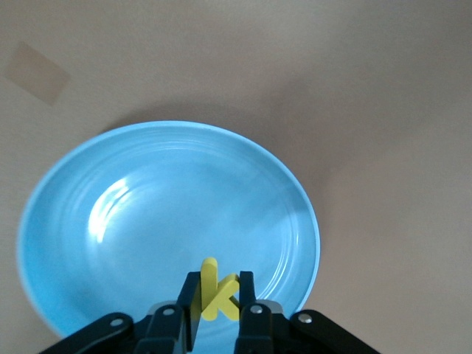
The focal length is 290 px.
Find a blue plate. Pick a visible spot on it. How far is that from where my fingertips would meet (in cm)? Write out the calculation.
Where the fingertips would meet: at (220, 288), depth: about 16.4 cm
Blue plate: at (151, 198), depth: about 19.6 cm
Forward = object depth - fingertip depth = 19.6 - 16.4 = 3.2 cm
Right of the fingertips: about -4.9 cm
Down from the fingertips: about -4.9 cm
Straight-line distance = sqrt(forward^2 + right^2 + down^2) = sqrt(3.2^2 + (-4.9)^2 + (-4.9)^2) = 7.6 cm
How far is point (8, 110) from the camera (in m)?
0.17
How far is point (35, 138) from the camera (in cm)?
18.0
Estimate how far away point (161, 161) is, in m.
0.19
